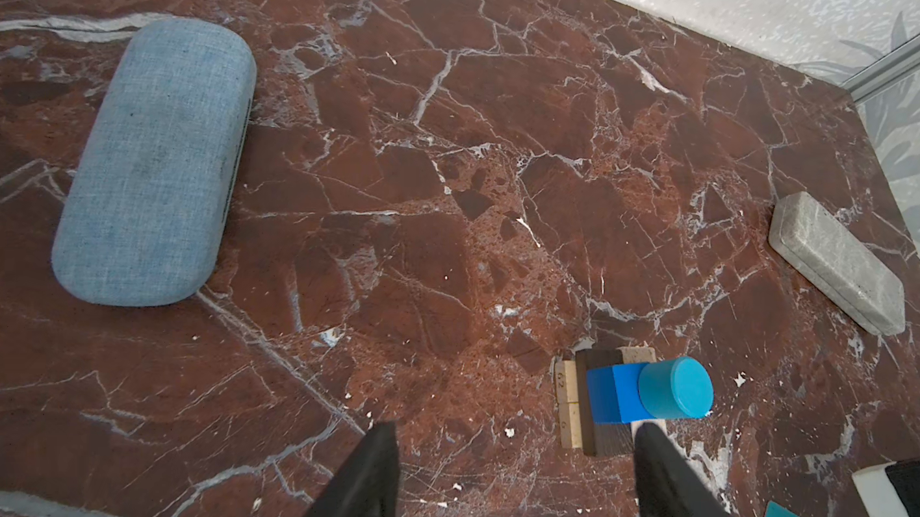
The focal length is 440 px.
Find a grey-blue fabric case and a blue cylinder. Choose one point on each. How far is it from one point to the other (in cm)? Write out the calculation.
Grey-blue fabric case: at (141, 225), depth ~ 20.8 cm
Blue cylinder: at (674, 382), depth ~ 23.8 cm
Difference in the image plane ~ 27.6 cm
Depth difference = 23.8 - 20.8 = 3.0 cm
Straight-line distance = sqrt(difference in the image plane**2 + depth difference**2) = sqrt(27.6**2 + 3.0**2) = 27.8 cm
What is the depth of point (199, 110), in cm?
23.7
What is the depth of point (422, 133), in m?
0.34
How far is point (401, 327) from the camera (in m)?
0.28
